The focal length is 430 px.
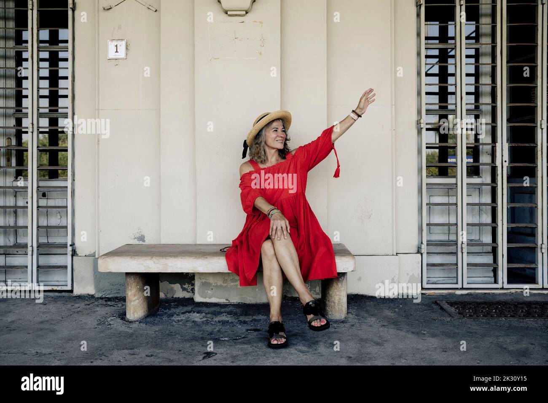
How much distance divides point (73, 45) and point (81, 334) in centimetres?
295

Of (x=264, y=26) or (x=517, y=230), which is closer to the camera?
(x=264, y=26)

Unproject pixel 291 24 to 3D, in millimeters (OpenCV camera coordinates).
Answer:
(174, -1755, 4250)

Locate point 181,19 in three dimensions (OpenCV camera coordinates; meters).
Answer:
(-0.93, -1.82, 4.29)

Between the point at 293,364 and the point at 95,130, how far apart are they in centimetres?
314

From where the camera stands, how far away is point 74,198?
14.8 feet

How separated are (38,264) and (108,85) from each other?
6.78 feet

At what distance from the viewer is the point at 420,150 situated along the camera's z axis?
4504 mm

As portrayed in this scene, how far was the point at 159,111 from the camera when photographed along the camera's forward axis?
173 inches

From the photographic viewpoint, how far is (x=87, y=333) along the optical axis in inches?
131

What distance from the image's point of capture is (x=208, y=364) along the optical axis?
8.88 feet

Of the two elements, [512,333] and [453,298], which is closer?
[512,333]

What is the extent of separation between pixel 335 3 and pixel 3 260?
4.50 m

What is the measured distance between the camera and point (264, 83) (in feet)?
13.5

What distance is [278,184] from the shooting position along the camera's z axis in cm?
364

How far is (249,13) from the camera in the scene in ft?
13.5

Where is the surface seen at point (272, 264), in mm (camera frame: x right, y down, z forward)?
(-8, 482, 3277)

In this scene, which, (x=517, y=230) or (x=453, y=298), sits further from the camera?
(x=517, y=230)

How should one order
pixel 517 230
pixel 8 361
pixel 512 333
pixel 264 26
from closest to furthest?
1. pixel 8 361
2. pixel 512 333
3. pixel 264 26
4. pixel 517 230

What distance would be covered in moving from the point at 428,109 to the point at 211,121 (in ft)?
7.96

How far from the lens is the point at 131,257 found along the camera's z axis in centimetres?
354

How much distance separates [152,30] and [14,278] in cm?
308

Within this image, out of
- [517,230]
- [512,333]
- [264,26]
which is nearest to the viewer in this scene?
[512,333]
